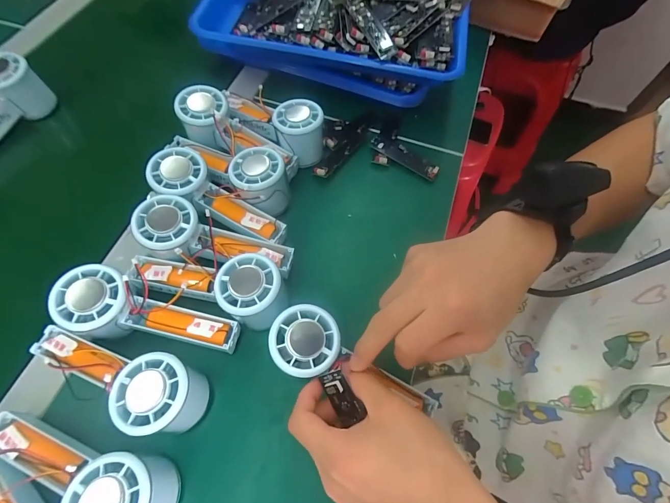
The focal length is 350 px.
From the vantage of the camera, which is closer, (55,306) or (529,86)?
(55,306)

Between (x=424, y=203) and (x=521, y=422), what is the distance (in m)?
0.242

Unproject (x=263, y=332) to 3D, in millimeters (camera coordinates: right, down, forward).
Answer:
(-69, 78, 334)

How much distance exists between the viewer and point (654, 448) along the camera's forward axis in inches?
8.07

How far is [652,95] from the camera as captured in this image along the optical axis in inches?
55.49

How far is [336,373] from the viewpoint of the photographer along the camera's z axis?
271mm

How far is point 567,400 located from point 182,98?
1.569ft

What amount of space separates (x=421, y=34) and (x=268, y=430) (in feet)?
1.496

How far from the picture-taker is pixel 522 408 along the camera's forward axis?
314 millimetres

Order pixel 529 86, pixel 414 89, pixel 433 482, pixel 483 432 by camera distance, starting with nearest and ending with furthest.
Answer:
pixel 433 482, pixel 483 432, pixel 414 89, pixel 529 86

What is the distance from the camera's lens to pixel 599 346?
0.271 metres

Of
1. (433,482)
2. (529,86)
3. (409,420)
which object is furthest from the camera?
(529,86)

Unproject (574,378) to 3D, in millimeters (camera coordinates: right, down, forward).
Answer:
(195, 103, 281)

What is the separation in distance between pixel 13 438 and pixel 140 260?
16.3cm

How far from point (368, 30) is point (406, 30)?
4.7 centimetres

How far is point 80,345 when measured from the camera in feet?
0.979

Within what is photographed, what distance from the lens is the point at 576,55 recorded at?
0.913 meters

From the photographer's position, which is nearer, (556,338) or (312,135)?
(556,338)

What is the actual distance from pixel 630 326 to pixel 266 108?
411mm

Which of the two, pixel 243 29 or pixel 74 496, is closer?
pixel 74 496

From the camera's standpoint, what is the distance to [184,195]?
34.7cm

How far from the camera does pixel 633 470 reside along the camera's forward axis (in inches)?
8.62

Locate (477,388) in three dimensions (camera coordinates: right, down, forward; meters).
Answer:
(0.156, 0.150, 0.379)
